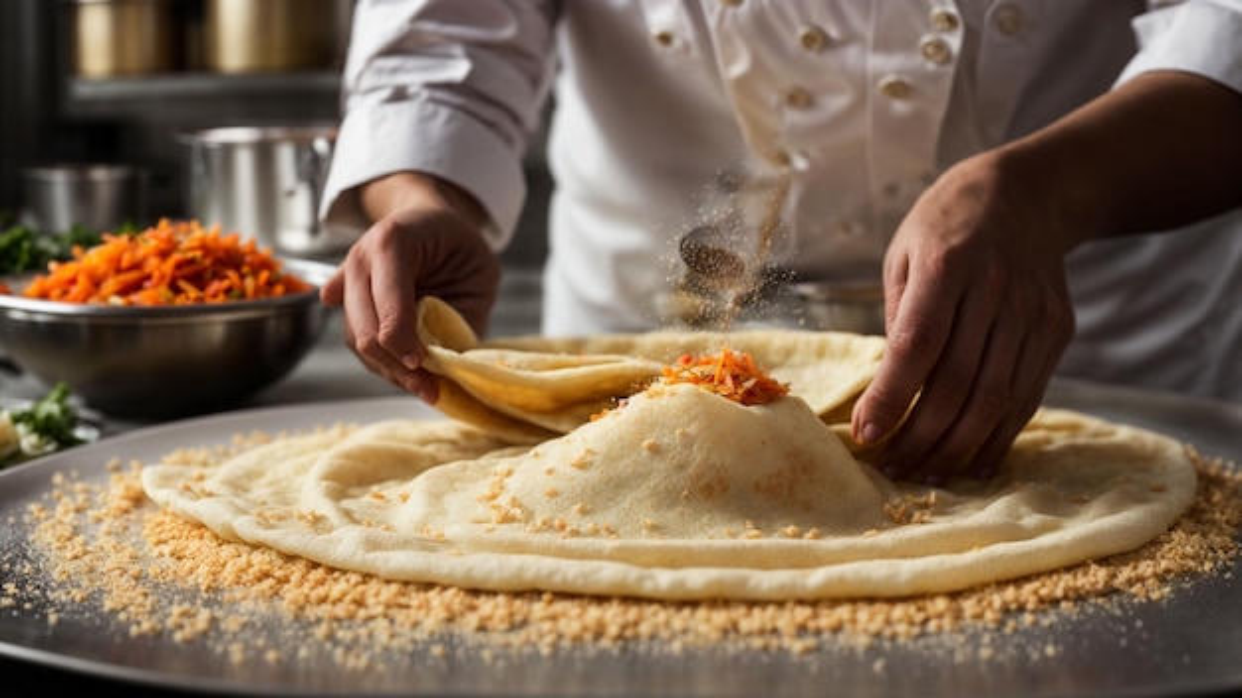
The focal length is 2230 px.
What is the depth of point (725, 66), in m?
1.552
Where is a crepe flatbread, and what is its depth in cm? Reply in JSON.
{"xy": [683, 502], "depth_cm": 120.4}
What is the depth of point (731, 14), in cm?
151.9
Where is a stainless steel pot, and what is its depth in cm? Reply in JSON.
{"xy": [262, 185], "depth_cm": 202.0}
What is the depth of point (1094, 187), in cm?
134.6
